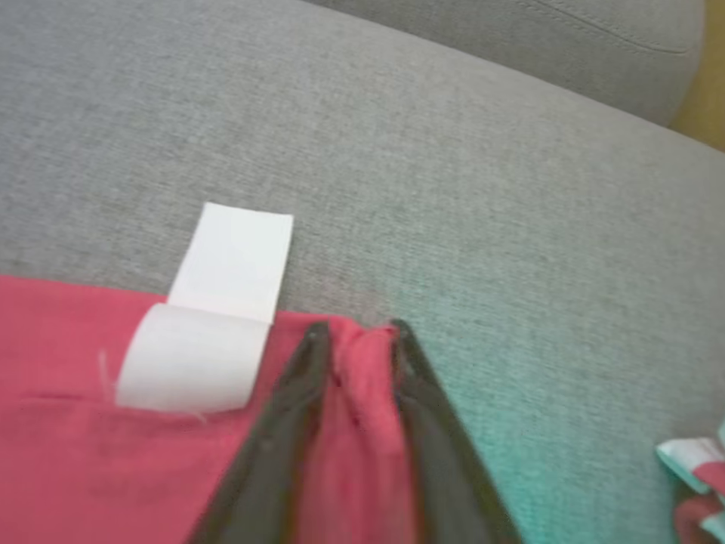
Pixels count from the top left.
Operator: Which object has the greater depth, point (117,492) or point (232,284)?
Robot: point (232,284)
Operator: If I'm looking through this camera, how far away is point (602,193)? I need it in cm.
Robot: 14.9 centimetres
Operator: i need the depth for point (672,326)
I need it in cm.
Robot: 12.8 centimetres
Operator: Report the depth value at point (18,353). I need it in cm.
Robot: 7.4 centimetres
